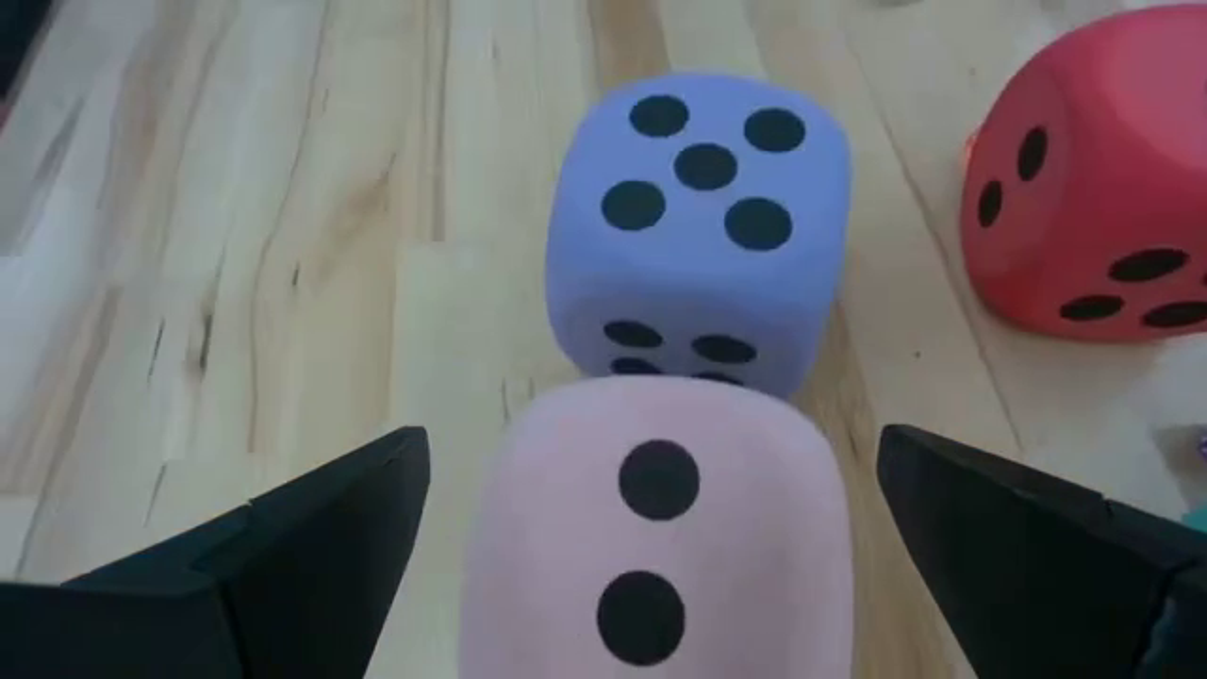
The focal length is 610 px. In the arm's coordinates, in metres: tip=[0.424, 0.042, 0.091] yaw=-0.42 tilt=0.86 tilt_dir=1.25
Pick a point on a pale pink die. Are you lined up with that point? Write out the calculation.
Pale pink die: at (642, 529)
Where the gripper would land if lowered straight down: (668, 487)
Error right in the picture ≈ -0.006 m
Error up in the picture ≈ -0.009 m
Picture right, in the arm's axes = (cos(yaw), sin(yaw)) = (cos(-0.42), sin(-0.42)) = (0.913, -0.408)
Picture up, in the arm's axes = (-sin(yaw), cos(yaw)) = (0.408, 0.913)
Move = error right · picture right + error up · picture up = -0.006 · (0.913, -0.408) + (-0.009) · (0.408, 0.913) = (-0.009, -0.006) m
Goal = tip + move = (0.424, 0.042) + (-0.009, -0.006) = (0.415, 0.036) m
Length of the move = √((-0.009)² + (-0.006)²) = 0.011 m
Lined up (within 0.02 m)? 0.011 < 0.02, so yes
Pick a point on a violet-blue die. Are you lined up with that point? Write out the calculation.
Violet-blue die: at (698, 208)
Where the gripper would land if lowered straight down: (668, 487)
Error right in the picture ≈ 0.011 m
Error up in the picture ≈ 0.073 m
Picture right, in the arm's axes = (cos(yaw), sin(yaw)) = (cos(-0.42), sin(-0.42)) = (0.913, -0.408)
Picture up, in the arm's axes = (-sin(yaw), cos(yaw)) = (0.408, 0.913)
Move = error right · picture right + error up · picture up = 0.011 · (0.913, -0.408) + 0.073 · (0.408, 0.913) = (0.040, 0.062) m
Goal = tip + move = (0.424, 0.042) + (0.040, 0.062) = (0.464, 0.104) m
Length of the move = √(0.040² + 0.062²) = 0.074 m
Lined up (within 0.02 m)? 0.074 ≥ 0.02, so no
